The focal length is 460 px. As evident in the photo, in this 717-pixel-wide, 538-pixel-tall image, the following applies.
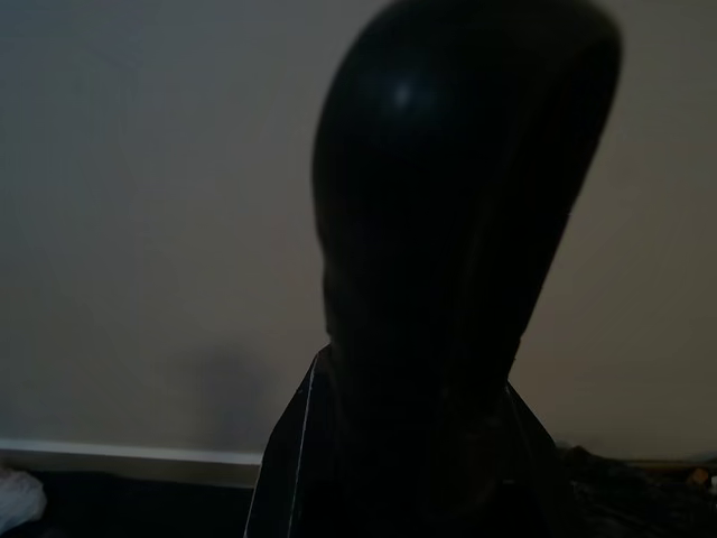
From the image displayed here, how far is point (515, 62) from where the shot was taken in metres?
0.102

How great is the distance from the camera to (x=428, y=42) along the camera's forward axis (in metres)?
0.116

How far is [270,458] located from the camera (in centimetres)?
7.0

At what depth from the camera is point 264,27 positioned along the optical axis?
30.2 cm

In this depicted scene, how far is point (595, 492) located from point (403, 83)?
0.618 metres

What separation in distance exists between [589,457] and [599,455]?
7.6 centimetres

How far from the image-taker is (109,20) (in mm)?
306

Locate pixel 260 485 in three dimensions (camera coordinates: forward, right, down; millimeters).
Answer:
(65, -14, 32)

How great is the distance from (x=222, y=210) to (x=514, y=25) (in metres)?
0.315

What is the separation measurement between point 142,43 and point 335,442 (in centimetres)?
33.7

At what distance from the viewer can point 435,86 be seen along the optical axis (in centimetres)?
9.9

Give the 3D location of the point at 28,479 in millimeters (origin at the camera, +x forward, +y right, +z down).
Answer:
(701, -505, 330)

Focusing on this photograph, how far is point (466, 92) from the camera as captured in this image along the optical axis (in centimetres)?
9.6

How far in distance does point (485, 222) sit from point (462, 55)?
4.0cm

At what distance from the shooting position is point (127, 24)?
307mm

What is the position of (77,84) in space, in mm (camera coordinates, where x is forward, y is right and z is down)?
(335, -207, -134)

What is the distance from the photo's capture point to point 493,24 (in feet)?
0.408
